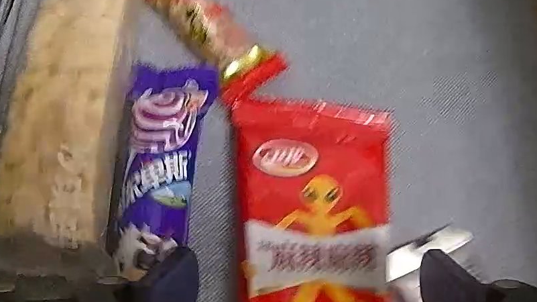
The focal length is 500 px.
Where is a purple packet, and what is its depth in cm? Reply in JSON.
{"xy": [171, 100], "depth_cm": 17.7}
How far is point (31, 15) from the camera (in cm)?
19.7
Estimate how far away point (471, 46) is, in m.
0.242
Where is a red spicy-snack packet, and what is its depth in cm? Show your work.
Position in the image: (312, 166)
Edges: (242, 247), (386, 246)
Apparent size = √((386 - 242)² + (247 - 246)²) = 144 px
Physical size ≈ 5.4 cm
Distance = focal length · physical size / apparent size = 500 · 5.4 / 144 = 18.8 cm
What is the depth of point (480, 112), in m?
0.230
